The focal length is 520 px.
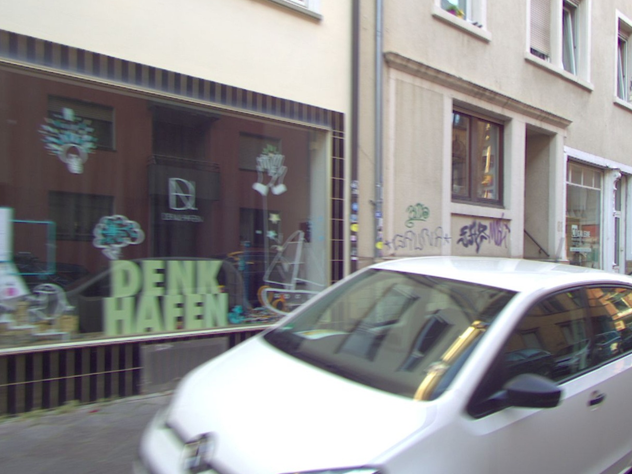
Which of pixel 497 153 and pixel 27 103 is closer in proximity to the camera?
pixel 27 103

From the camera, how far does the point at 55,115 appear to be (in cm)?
516

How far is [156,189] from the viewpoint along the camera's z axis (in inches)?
230

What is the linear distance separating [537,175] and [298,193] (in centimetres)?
543

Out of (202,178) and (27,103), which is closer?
(27,103)

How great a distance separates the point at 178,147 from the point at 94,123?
34.0 inches

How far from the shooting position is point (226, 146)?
6344 millimetres

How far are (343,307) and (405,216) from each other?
4.62 m

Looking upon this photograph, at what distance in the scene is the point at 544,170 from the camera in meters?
10.2

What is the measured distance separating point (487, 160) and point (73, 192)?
7.00 metres

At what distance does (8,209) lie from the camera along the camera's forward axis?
453cm

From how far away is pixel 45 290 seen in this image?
504cm

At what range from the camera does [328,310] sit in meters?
3.18

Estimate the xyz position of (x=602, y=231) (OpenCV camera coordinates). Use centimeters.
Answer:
(669, -13, 1167)

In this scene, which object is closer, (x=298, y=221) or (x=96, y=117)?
(x=96, y=117)

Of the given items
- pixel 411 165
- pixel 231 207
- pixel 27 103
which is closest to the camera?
pixel 27 103

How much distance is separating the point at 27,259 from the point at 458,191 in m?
6.30

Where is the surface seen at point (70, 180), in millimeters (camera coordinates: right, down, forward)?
(-2209, -490, 4897)

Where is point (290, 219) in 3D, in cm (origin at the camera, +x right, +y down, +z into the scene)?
(-38, -25, 805)

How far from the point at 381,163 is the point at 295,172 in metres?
1.57

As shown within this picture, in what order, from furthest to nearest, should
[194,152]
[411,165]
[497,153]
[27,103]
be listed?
1. [497,153]
2. [411,165]
3. [194,152]
4. [27,103]

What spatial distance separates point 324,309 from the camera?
10.3ft

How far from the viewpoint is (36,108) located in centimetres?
480
